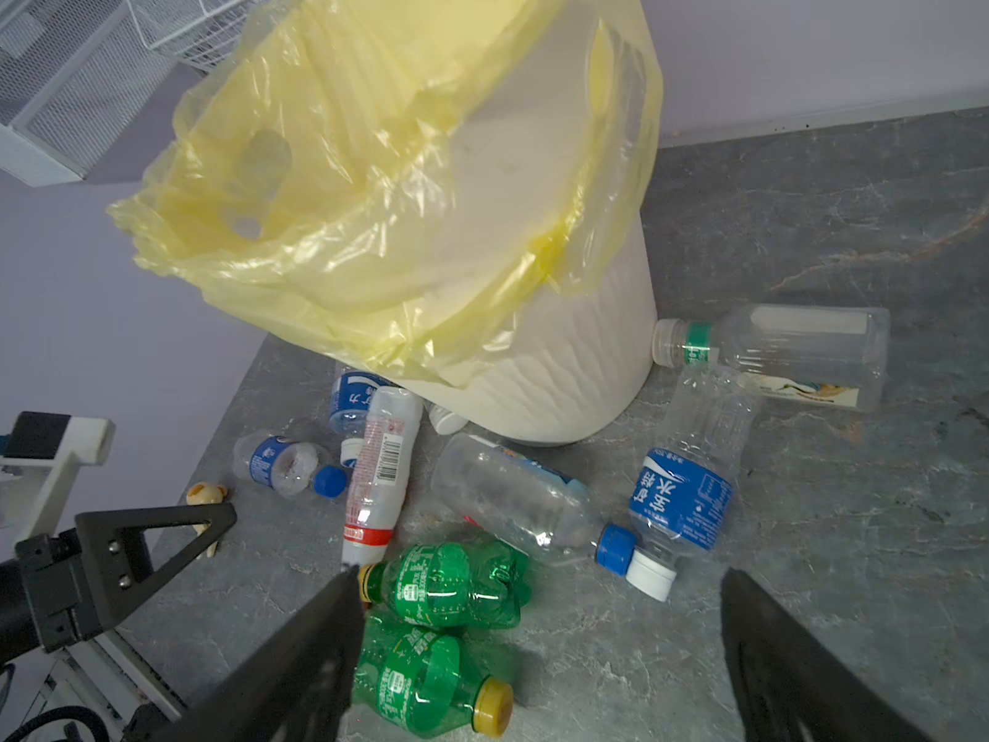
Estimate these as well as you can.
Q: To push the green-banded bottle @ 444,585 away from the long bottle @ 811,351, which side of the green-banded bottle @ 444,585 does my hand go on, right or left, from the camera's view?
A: Right
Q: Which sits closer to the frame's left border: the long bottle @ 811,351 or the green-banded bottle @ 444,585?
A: The green-banded bottle
